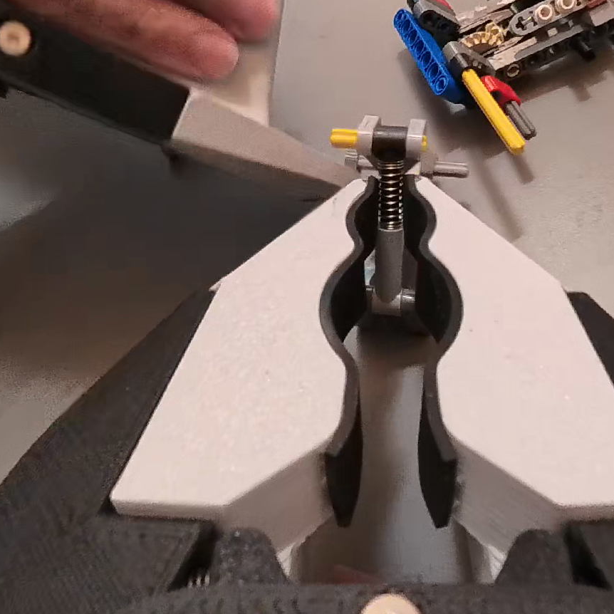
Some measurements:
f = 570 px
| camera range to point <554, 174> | 7.0 inches. |
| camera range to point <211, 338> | 3.5 inches. |
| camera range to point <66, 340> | 8.5 inches. |
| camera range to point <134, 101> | 5.4 inches. |
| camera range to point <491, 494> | 2.7 inches. |
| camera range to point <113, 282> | 8.7 inches. |
